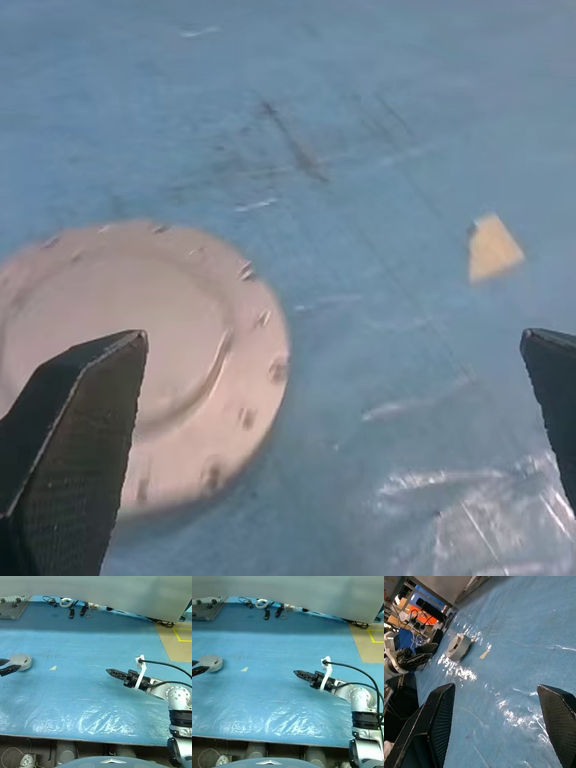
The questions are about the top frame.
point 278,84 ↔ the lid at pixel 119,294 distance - 6.6 inches
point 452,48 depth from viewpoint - 12.3 inches
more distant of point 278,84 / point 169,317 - Point 278,84
